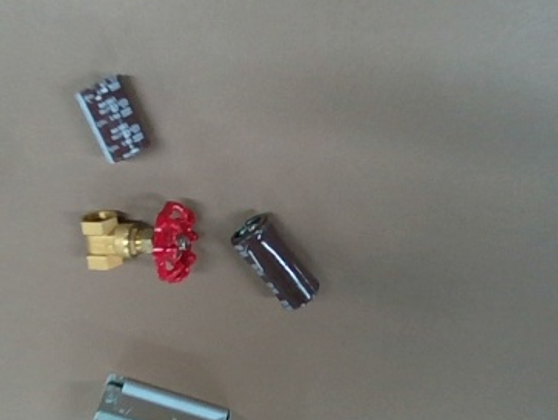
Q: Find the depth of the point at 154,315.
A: 420mm.
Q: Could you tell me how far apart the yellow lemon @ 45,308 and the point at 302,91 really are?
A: Not in view.
